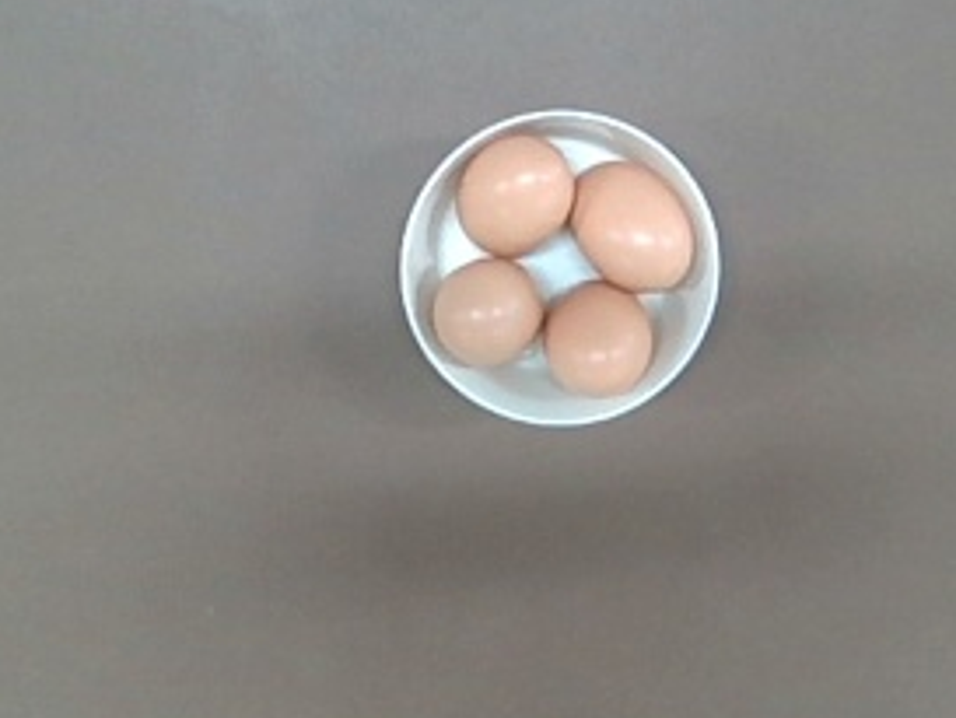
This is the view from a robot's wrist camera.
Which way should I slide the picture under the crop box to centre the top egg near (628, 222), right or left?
left
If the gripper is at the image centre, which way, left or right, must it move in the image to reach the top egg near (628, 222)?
right
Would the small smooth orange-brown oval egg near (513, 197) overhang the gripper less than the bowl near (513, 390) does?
yes
